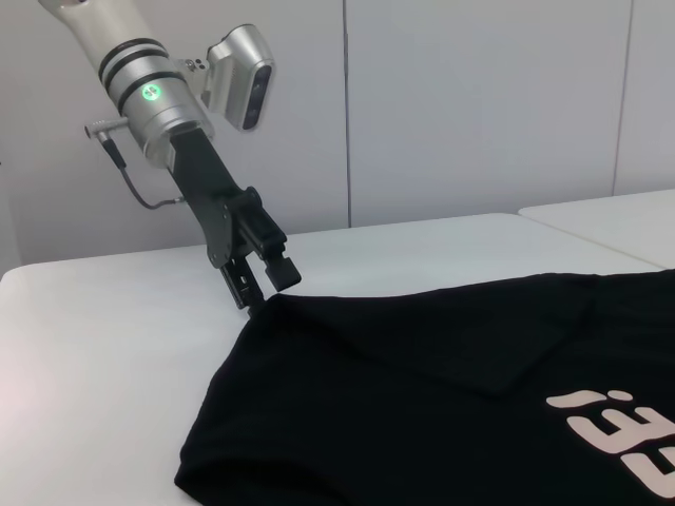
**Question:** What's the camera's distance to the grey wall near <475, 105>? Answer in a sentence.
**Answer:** The grey wall near <475, 105> appears at a camera distance of 84.5 centimetres.

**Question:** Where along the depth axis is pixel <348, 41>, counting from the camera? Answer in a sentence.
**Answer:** The estimated depth of pixel <348, 41> from the camera is 77.7 centimetres.

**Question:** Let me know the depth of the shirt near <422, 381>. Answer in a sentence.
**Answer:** Seen from the camera, the shirt near <422, 381> lies at a depth of 40.0 centimetres.

